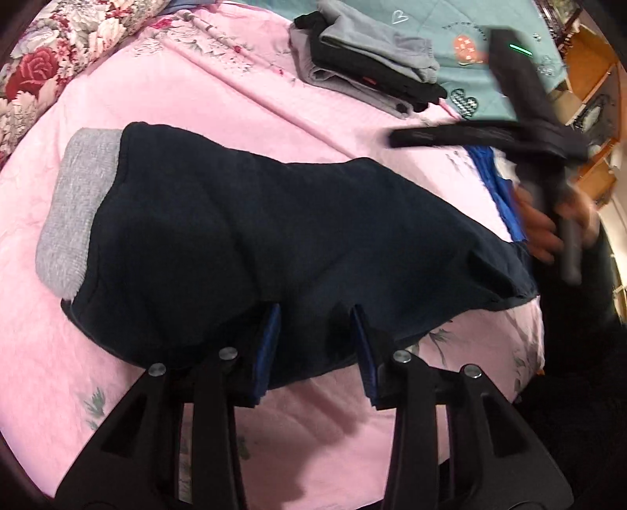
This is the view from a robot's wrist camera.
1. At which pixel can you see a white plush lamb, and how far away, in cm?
I don't see the white plush lamb anywhere in the frame.
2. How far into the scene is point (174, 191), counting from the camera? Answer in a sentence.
That's 10.1 centimetres.
